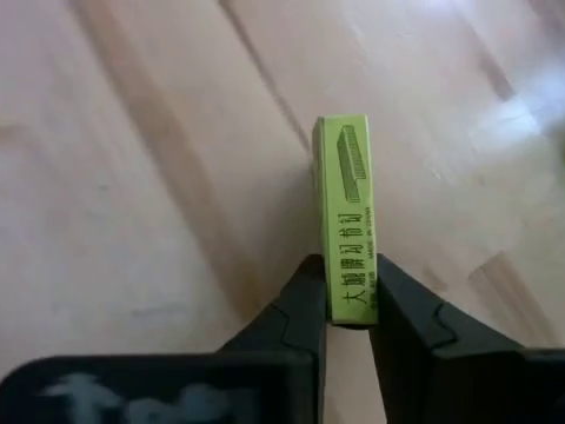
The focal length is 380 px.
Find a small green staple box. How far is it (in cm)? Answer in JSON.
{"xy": [339, 133], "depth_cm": 9.3}
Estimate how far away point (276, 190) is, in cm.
11.9
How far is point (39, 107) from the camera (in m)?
0.110
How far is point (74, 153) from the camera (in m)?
0.109
